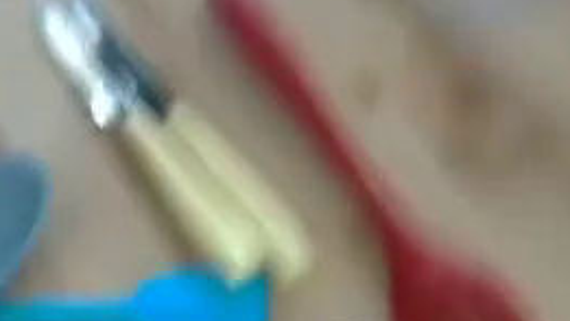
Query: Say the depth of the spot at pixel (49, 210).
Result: Its depth is about 0.353 m.
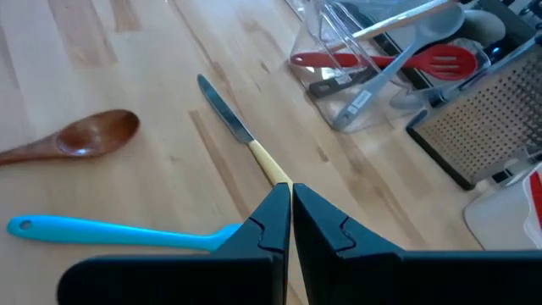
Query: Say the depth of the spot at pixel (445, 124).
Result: Its depth is about 0.380 m.
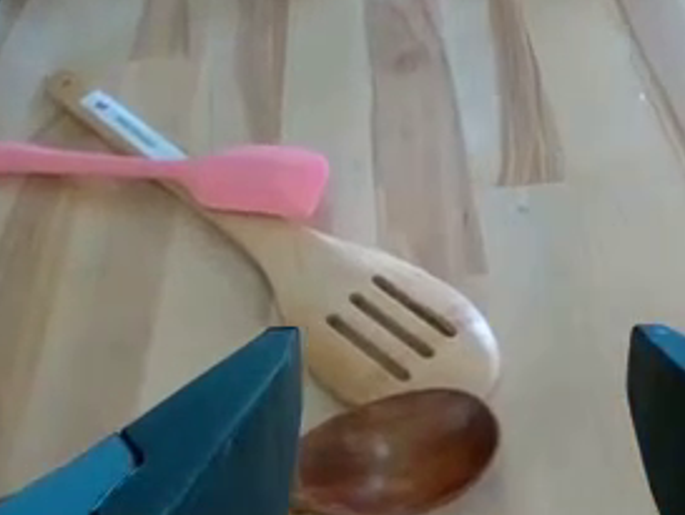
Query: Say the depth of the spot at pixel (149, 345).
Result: Its depth is about 0.322 m.
